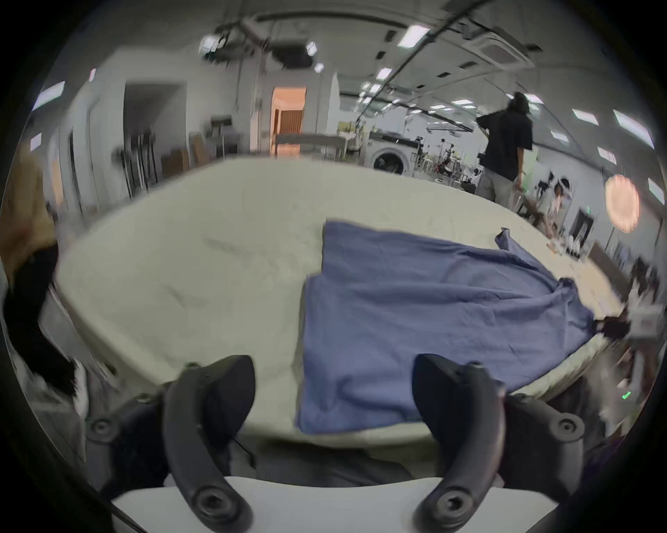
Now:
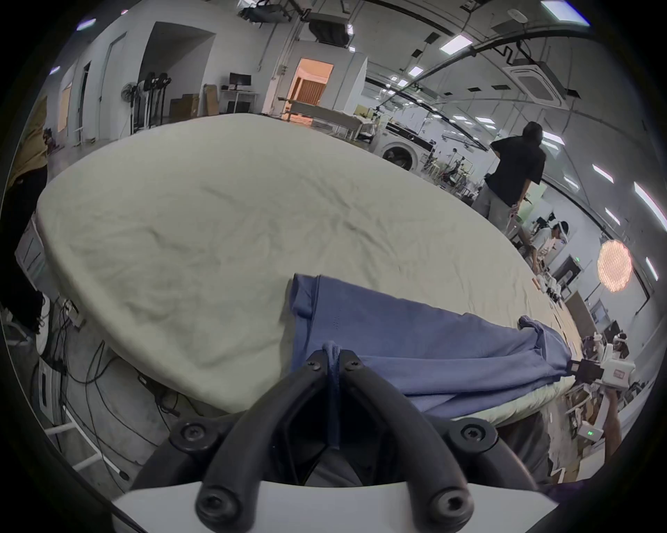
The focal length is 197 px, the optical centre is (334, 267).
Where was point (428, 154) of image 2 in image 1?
[416, 152]
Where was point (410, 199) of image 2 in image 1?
[405, 204]
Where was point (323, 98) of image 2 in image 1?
[304, 123]
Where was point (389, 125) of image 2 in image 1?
[371, 134]
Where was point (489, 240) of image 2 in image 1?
[494, 222]
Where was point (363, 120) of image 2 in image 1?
[346, 136]
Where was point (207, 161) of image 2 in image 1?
[206, 215]
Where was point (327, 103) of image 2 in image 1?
[309, 127]
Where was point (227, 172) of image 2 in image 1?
[226, 223]
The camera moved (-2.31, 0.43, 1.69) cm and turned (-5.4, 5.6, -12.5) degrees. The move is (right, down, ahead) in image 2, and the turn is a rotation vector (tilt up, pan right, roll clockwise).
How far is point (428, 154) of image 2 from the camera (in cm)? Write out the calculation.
Match in image 1: (416, 152)
Lens distortion: too large to triangulate
Estimated depth ~ 181.0 cm
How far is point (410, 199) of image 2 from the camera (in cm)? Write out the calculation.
Match in image 1: (405, 204)
Lens distortion: too large to triangulate
Estimated depth ~ 52.2 cm
